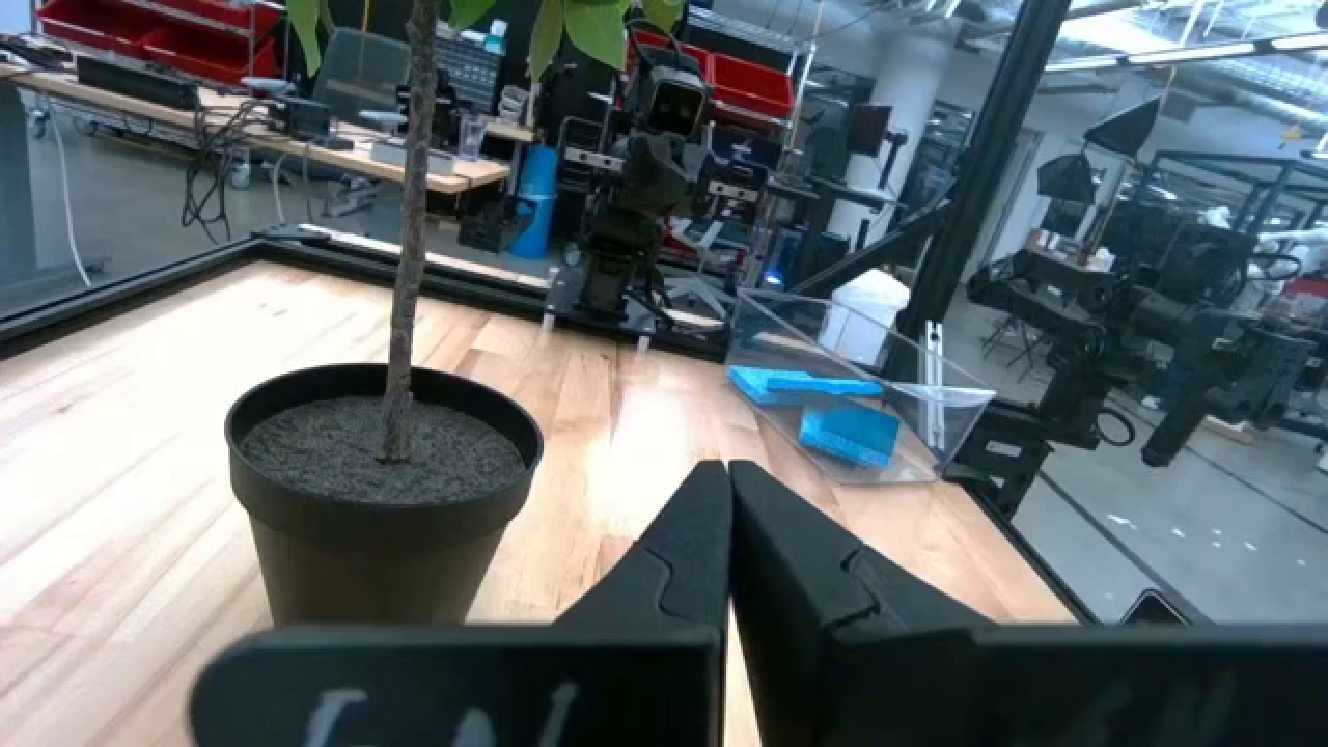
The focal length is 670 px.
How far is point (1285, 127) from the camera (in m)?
4.264
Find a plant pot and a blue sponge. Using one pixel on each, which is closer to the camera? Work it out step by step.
Plant pot: pixel (362, 561), depth ≈ 23.5 cm
Blue sponge: pixel (851, 432), depth ≈ 60.5 cm
Comparison: 23.5 < 60.5
Closer: plant pot
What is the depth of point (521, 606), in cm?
33.8
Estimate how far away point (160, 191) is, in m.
3.296
